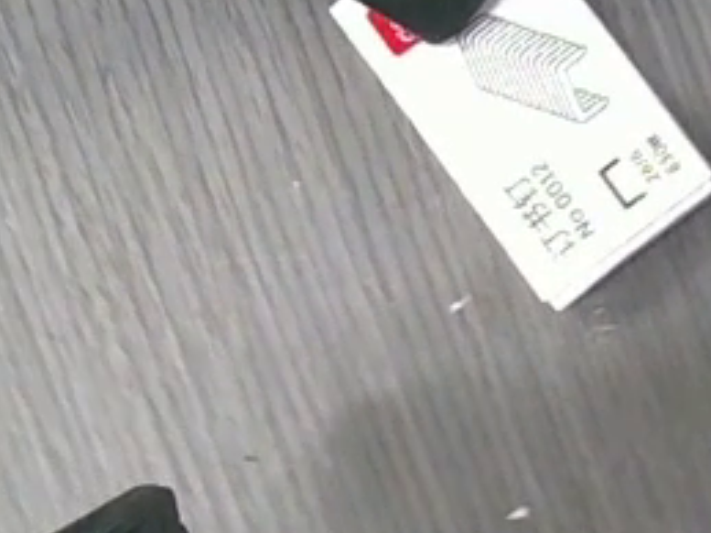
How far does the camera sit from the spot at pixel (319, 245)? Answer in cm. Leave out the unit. 19.6
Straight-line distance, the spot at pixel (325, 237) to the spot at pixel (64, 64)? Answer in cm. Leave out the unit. 5.3
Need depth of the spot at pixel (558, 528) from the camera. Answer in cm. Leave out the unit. 18.4
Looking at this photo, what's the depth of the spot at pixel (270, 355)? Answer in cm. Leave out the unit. 19.8
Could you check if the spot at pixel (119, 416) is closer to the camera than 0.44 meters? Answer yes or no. yes
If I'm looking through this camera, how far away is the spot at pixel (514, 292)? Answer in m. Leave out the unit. 0.188
